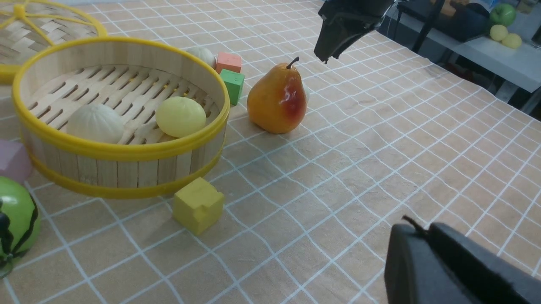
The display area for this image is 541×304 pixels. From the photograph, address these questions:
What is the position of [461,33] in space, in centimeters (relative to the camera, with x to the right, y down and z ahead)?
(61.7, -40.5, 125.9)

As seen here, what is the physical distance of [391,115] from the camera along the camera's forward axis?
69.4cm

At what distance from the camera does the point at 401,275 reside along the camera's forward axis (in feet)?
0.329

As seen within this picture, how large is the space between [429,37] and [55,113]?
1.241 meters

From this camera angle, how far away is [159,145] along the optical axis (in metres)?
0.365

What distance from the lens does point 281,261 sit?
383mm

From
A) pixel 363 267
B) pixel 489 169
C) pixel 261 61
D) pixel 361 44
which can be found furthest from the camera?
pixel 361 44

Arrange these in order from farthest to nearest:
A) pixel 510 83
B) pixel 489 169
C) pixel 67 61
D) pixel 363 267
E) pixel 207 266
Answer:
pixel 510 83, pixel 489 169, pixel 67 61, pixel 363 267, pixel 207 266

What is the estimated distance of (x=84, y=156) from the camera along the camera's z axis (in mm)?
348

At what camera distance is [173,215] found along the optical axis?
39.0 cm

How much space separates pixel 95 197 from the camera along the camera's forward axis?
385 millimetres

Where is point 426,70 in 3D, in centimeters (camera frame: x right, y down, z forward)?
(36.7, -20.7, 91.8)

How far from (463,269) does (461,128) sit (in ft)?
2.311

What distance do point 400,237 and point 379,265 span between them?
33.0 cm

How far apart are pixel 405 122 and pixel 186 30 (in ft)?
1.467

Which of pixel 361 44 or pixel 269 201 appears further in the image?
pixel 361 44

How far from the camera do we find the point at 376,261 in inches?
16.30

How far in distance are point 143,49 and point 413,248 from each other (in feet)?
1.557

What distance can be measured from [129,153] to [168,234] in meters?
0.088

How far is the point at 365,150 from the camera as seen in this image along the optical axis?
0.581 metres

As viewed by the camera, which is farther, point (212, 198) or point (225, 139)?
point (225, 139)

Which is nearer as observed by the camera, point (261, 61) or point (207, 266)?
point (207, 266)

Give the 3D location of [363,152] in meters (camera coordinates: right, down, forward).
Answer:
(0.137, -0.007, 0.578)
